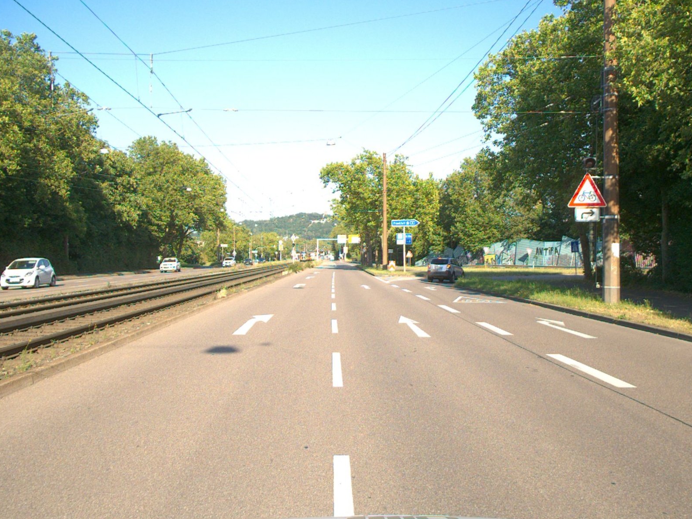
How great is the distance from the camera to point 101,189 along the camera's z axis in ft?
249

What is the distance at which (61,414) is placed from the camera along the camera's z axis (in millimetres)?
6941

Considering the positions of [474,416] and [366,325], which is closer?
[474,416]

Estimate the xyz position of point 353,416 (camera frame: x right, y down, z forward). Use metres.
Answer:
(0.08, 1.45, 6.83)

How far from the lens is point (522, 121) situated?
40.1 meters

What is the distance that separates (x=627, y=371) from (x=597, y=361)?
2.79ft

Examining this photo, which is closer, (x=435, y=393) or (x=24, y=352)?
(x=435, y=393)

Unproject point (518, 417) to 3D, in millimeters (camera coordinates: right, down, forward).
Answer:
(1704, 1485, 6875)

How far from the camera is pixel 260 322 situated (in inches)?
644

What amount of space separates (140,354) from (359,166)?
65883 mm

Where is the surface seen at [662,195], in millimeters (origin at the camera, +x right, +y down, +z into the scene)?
(12777, -2478, 28014)

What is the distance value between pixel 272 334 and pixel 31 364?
499 cm

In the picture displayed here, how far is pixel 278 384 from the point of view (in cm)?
857

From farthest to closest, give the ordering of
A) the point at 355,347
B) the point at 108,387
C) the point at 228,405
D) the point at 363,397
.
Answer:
the point at 355,347
the point at 108,387
the point at 363,397
the point at 228,405

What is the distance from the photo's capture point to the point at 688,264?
2757 cm

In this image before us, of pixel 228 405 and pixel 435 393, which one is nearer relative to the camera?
pixel 228 405

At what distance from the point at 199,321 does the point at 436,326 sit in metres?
5.51

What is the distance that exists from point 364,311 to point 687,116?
11.8m

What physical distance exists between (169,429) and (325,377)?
2985mm

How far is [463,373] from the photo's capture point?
31.0ft

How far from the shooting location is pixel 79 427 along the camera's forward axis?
6.39 metres

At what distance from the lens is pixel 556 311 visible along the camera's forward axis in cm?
2066

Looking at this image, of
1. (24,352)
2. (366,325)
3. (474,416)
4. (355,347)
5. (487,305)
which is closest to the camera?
(474,416)
